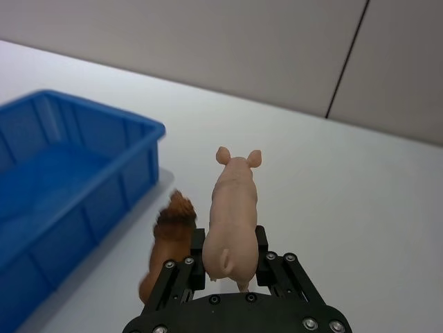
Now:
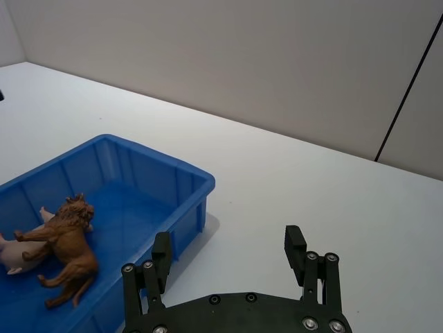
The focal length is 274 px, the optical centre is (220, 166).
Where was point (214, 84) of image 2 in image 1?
[166, 48]
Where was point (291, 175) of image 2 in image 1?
[245, 132]
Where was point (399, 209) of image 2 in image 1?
[346, 157]
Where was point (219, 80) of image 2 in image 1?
[171, 43]
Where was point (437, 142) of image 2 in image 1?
[378, 96]
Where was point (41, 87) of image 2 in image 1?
out of view
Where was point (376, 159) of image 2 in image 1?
[326, 116]
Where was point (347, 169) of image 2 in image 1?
[299, 125]
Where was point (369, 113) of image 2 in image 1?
[318, 70]
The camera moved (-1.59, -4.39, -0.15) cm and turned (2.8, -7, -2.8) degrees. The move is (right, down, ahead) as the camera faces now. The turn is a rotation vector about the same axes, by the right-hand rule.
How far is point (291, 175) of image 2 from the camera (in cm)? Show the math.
Match in image 1: (245, 132)
Lens distortion: small
Corrected for the turn = (245, 132) rotated by (-2.8, 7, 2.8) degrees = (280, 147)
Disparity in y = 147 − 175 = -28 px
Pixels from centre = 147 − 166 = -19 px
Depth = (focal length × move down − pixels from centre × move ahead) ÷ disparity = (274 × (-4.39) − (-19) × (-0.15)) ÷ (-28) = (-1202.86 − 2.85) ÷ (-28) = -1205.71 ÷ (-28) = 43.1 cm
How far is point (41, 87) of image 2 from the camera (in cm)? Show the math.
Match in image 1: out of view, so can't triangulate
Estimated depth ≈ 65.9 cm
